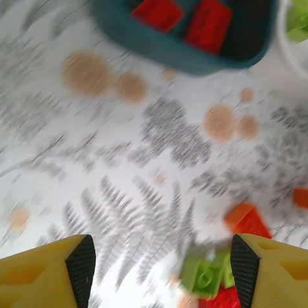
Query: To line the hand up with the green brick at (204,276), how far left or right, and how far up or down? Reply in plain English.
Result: The gripper is lined up with the green brick at (204,276) once it moves 42 millimetres right and 139 millimetres down.
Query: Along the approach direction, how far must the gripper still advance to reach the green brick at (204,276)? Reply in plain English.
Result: To be level with the green brick at (204,276), the gripper must still advance 95 millimetres.
